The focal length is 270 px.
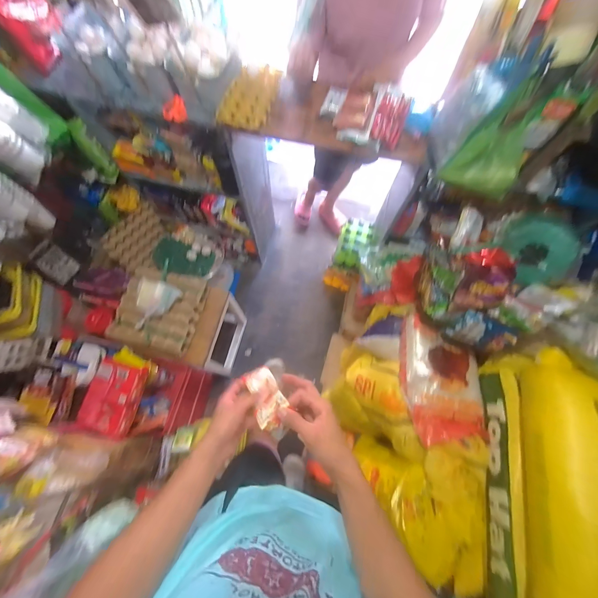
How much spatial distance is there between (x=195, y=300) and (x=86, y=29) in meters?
0.944

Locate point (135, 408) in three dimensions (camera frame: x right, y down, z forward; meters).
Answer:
(-0.555, 0.371, 0.931)

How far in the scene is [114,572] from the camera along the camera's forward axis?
345 millimetres

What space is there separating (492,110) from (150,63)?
948 mm

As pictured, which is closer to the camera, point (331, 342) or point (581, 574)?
point (581, 574)

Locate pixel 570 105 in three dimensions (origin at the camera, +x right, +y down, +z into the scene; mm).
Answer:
(607, -434, 615)

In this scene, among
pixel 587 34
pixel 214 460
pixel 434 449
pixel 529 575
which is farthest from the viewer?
pixel 434 449

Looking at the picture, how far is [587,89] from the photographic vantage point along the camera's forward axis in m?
0.615

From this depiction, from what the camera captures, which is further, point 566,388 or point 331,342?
point 331,342

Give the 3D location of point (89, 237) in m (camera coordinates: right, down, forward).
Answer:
(-1.255, -0.370, 1.643)

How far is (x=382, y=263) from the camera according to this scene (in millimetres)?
1175

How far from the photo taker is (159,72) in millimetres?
859

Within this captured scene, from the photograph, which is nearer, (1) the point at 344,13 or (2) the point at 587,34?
(2) the point at 587,34

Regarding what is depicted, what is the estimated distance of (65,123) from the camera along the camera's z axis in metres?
1.004

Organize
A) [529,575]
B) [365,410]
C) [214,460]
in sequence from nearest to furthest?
[214,460] → [529,575] → [365,410]

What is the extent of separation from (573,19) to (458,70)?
0.746 ft

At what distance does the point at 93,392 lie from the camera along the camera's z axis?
959mm

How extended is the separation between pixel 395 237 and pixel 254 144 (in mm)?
704

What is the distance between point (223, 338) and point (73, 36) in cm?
128.9

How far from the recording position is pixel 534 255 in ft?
2.664

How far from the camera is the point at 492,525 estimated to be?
0.714 meters

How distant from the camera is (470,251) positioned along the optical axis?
811mm

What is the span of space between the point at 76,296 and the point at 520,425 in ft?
5.879
